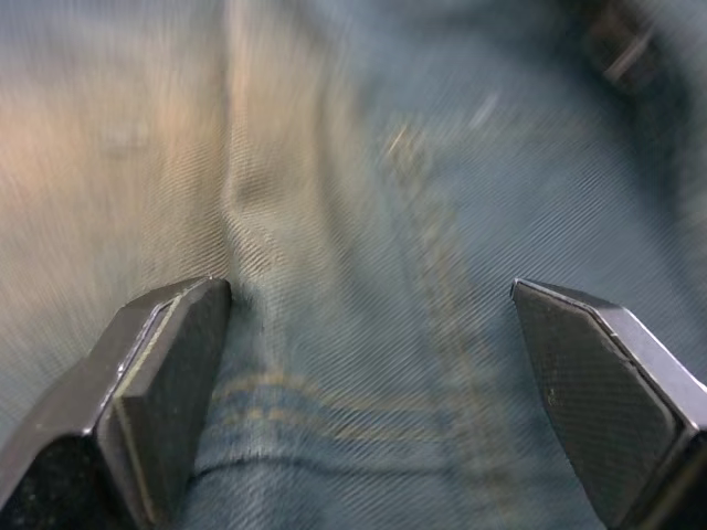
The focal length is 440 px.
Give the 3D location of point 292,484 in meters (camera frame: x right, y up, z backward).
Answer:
(-0.011, -0.041, -0.079)

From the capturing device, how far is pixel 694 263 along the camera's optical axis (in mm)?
107

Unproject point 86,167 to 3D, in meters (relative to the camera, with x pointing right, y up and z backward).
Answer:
(-0.071, 0.026, -0.115)

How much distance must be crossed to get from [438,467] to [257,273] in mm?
56

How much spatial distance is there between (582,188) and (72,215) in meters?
0.136

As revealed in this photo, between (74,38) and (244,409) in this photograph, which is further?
(74,38)

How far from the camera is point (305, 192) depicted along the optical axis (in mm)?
114

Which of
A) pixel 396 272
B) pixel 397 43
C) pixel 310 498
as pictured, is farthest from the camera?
pixel 397 43

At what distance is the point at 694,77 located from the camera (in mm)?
107

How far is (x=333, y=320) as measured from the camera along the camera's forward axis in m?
0.100

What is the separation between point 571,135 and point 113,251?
13.0 centimetres

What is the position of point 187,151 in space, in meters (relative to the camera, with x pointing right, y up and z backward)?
(-0.046, 0.031, -0.119)

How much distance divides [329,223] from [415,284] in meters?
0.026

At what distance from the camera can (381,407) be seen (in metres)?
0.092

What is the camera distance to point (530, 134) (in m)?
0.129

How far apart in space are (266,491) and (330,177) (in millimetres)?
75

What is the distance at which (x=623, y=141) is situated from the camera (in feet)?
0.409

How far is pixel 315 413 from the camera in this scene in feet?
0.293

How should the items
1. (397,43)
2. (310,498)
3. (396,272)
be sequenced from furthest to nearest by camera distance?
(397,43)
(396,272)
(310,498)

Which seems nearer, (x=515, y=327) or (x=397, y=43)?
(x=515, y=327)

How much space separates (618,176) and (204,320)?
0.116 meters

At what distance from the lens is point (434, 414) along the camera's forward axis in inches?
3.63

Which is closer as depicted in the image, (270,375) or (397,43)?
(270,375)
